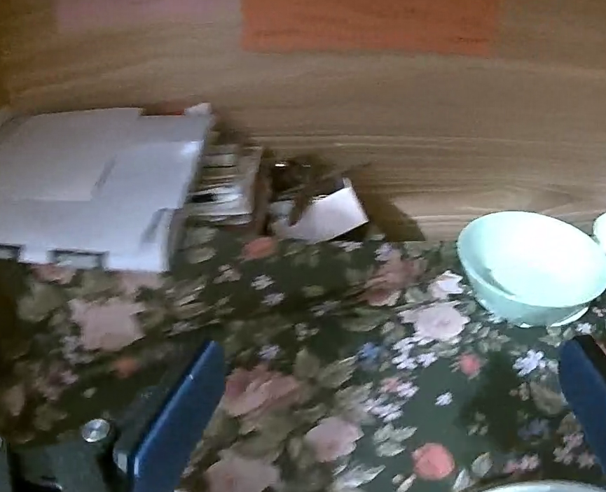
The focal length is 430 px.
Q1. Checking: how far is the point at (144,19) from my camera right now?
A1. Roughly 30.8 cm from the viewpoint.

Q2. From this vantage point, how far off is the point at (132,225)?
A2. Roughly 24.5 cm from the viewpoint.

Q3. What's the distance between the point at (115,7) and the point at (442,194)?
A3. That's roughly 35.3 cm.

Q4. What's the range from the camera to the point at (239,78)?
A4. Depth: 34.1 cm.

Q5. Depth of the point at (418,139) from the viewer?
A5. Somewhere near 36.8 cm.

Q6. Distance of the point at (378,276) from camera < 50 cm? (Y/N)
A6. Y

